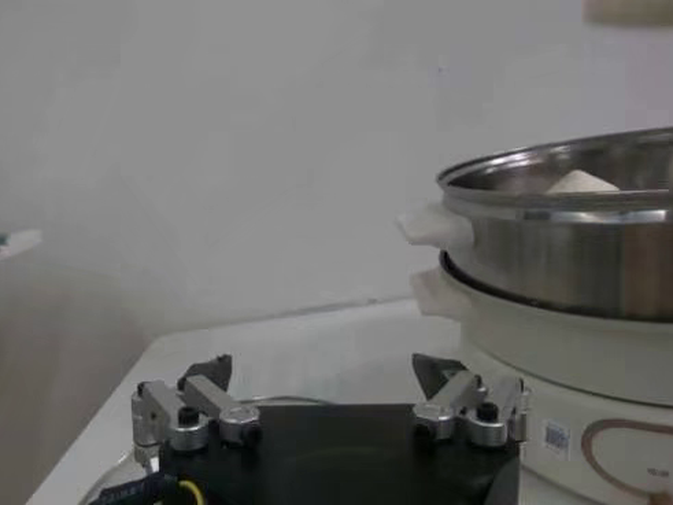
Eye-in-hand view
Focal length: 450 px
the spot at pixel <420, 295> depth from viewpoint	0.38 meters.
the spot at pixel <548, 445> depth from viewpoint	0.32 meters.
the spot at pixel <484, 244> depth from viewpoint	0.32 meters.
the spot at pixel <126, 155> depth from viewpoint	0.64 meters.
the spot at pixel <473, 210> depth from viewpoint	0.32 meters.
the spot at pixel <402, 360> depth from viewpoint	0.54 meters.
